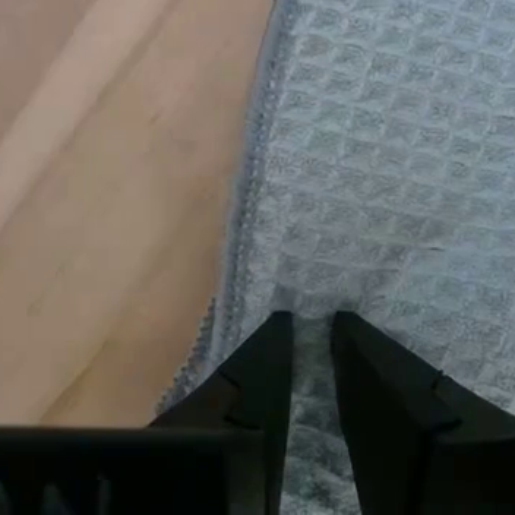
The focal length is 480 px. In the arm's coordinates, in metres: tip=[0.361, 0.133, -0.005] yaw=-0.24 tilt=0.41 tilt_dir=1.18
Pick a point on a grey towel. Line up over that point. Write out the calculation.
Grey towel: at (307, 337)
Spot straight below the gripper: (314, 339)
Error right in the image ≈ -0.002 m
Error up in the image ≈ 0.000 m
Image right, in the arm's axes = (cos(yaw), sin(yaw)) = (cos(-0.24), sin(-0.24)) = (0.971, -0.238)
Image up, in the arm's axes = (-sin(yaw), cos(yaw)) = (0.238, 0.971)
Move = error right × image right + error up × image up = -0.002 × (0.971, -0.238) + 0.000 × (0.238, 0.971) = (-0.002, 0.000) m
Target = tip + move = (0.361, 0.133) + (-0.002, 0.000) = (0.359, 0.133) m
Length of the move = √((-0.002)² + 0.000²) = 0.002 m
Lined up before the move (within 0.02 m)? 0.002 < 0.02, so yes
